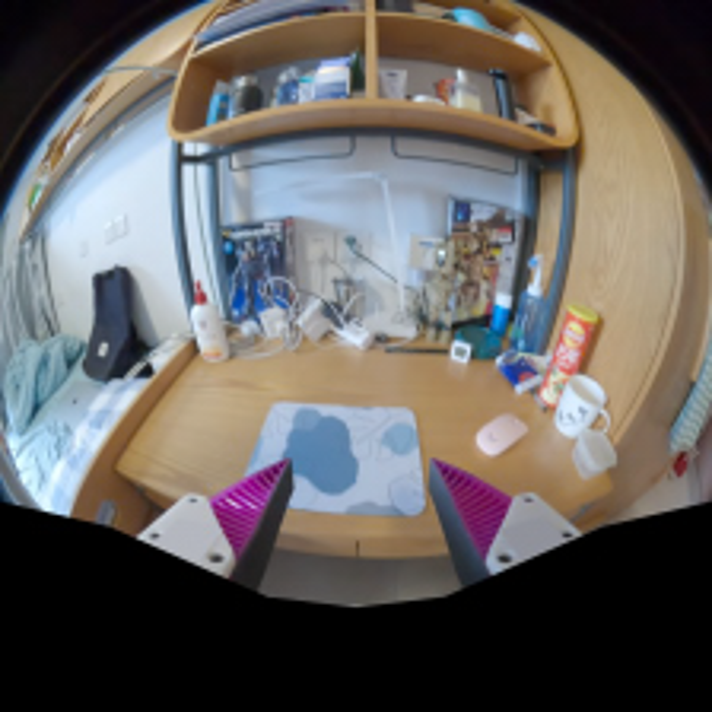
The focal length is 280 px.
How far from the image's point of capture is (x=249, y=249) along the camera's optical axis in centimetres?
67.3

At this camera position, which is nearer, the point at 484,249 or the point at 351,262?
the point at 484,249

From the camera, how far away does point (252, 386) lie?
1.846 feet

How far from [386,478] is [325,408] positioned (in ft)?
0.598

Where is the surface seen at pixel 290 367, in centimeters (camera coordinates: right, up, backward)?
(-15.0, -2.7, -62.0)

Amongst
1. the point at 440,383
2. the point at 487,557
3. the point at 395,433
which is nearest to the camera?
the point at 487,557

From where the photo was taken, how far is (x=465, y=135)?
0.428 metres

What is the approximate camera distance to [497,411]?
1.582 feet

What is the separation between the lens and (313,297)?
31.66 inches

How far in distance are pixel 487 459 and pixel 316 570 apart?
89.8cm

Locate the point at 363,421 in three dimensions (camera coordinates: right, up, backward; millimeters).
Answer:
(13, -115, -477)

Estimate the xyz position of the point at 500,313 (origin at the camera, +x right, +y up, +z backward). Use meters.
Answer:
(0.384, 0.113, -0.668)

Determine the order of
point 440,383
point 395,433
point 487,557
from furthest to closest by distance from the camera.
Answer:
1. point 440,383
2. point 395,433
3. point 487,557

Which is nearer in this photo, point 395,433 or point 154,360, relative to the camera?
point 395,433

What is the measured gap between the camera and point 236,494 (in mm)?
106

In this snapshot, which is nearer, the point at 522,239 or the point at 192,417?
the point at 192,417

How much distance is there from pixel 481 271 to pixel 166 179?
1041 mm

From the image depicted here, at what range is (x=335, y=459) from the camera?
16.02 inches

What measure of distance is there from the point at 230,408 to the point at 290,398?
125 mm

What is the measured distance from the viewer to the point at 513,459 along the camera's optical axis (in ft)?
1.260

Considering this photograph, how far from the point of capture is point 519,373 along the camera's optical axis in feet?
1.793

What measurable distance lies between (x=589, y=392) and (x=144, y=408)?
0.935m

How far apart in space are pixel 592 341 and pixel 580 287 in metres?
0.128
